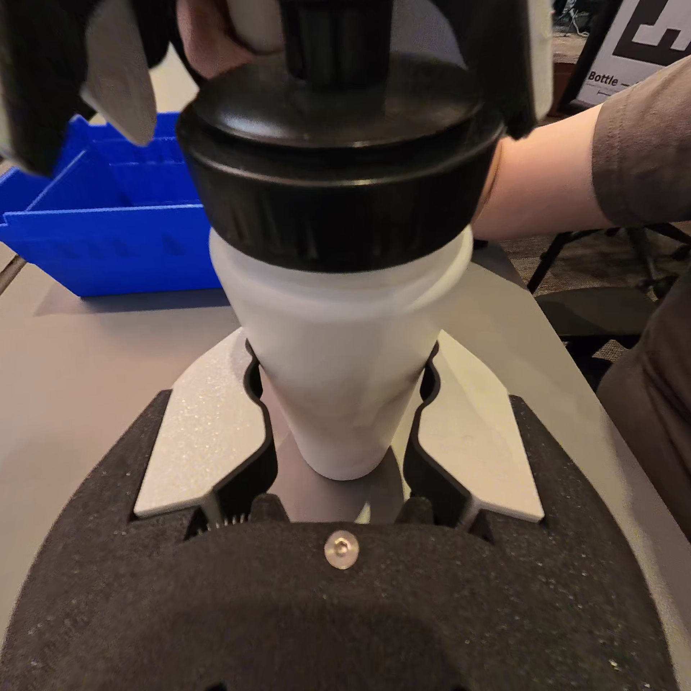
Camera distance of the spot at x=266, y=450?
7.1 cm
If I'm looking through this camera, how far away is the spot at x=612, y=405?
33.5 cm
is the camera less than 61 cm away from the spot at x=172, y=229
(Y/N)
Y
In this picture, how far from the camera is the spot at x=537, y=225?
29.6 cm
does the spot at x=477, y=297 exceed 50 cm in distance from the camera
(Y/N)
N
